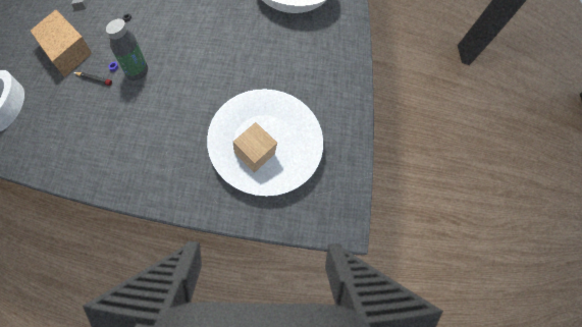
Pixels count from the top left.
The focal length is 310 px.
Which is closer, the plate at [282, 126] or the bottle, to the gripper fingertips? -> The plate.
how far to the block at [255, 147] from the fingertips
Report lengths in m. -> 0.262 m.
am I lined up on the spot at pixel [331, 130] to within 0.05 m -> No.
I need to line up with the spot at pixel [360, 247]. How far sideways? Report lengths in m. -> Right by 0.132 m.
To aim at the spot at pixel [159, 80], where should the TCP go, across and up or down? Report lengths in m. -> Left by 0.177 m / up by 0.077 m.
